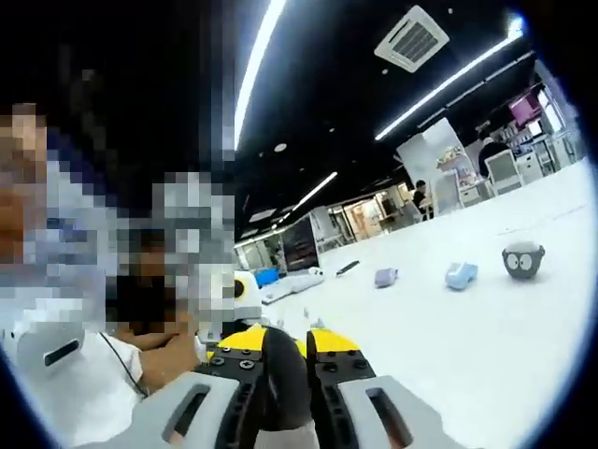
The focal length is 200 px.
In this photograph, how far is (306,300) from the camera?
0.538 m

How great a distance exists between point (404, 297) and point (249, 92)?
2.210 metres

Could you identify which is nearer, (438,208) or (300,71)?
(438,208)

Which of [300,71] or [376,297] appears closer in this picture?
[376,297]

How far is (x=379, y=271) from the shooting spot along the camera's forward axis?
1.329 feet

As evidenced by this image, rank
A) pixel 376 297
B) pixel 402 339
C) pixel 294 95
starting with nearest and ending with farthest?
pixel 402 339
pixel 376 297
pixel 294 95

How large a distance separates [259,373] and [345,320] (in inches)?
11.51

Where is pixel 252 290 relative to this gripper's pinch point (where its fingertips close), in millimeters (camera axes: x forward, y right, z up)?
(119, -61, -14)

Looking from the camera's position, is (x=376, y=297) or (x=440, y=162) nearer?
(x=376, y=297)

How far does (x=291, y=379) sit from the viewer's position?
3.14 inches

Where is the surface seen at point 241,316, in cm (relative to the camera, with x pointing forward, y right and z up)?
(23.5, -6.4, -10.3)

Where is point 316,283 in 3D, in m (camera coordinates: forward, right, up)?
(0.680, 0.088, -0.166)

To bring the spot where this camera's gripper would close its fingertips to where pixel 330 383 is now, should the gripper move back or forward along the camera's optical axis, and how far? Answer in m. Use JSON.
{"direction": "back", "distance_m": 0.070}

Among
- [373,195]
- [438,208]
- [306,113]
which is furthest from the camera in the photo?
[373,195]

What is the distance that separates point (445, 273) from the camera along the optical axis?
0.927 feet

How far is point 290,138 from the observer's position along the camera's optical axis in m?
3.035

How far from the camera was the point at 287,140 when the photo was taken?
3.066 meters

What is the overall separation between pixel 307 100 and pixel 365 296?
2.677m

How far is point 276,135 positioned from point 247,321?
311.3 centimetres

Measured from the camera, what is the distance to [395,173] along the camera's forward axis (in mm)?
4741

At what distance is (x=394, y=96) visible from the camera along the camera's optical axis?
7.615 ft

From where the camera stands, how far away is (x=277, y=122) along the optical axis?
251.9 cm

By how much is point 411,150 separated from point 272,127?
143.63 inches

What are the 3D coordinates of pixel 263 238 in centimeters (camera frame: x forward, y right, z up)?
(530.2, -73.6, -3.5)

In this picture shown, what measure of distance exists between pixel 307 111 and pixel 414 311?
9.622 ft

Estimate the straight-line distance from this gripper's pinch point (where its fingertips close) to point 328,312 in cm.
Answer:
28.4

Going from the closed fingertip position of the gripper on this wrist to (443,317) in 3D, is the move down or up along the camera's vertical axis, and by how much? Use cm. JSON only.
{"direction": "down", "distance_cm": 4.6}
